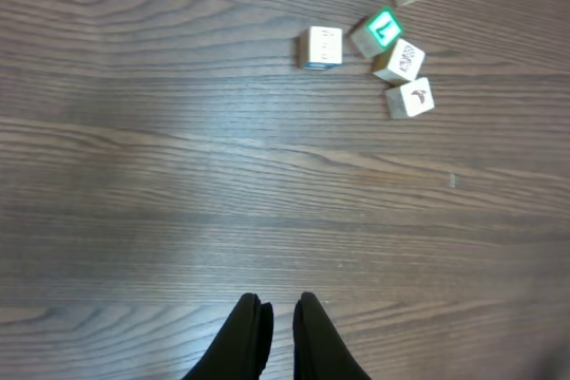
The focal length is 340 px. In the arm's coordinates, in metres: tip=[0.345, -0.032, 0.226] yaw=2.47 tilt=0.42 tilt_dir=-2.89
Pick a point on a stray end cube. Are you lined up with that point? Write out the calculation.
Stray end cube: pixel (322, 38)
Spot straight below the gripper: (202, 197)
Offset right in the picture ≈ 0.101 m
Offset up in the picture ≈ 0.141 m
Picture right, in the arm's axes = (cos(yaw), sin(yaw)) = (cos(2.47), sin(2.47)) = (-0.783, 0.622)
Picture up, in the arm's axes = (-sin(yaw), cos(yaw)) = (-0.622, -0.783)
Move = offset right × picture right + offset up × picture up = 0.101 × (-0.783, 0.622) + 0.141 × (-0.622, -0.783) = (-0.167, -0.048) m
Target = tip + move = (0.345, -0.032) + (-0.167, -0.048) = (0.178, -0.080) m
Distance to move = √((-0.167)² + (-0.048)²) = 0.174 m
Lined up (within 0.02 m)? 0.174 ≥ 0.02, so no
